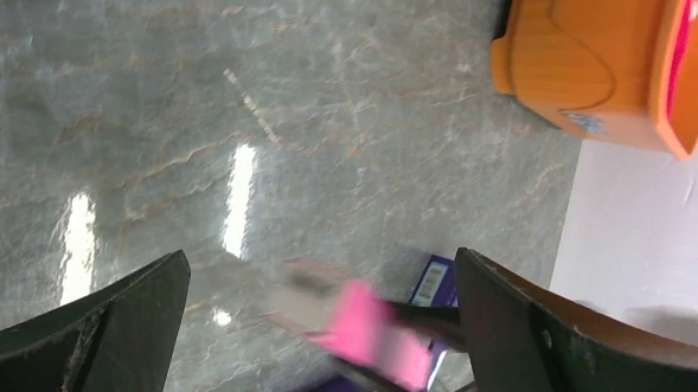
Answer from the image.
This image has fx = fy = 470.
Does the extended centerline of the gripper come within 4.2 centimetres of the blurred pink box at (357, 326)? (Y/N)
N
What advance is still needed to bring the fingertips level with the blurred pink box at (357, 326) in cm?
1.7 centimetres
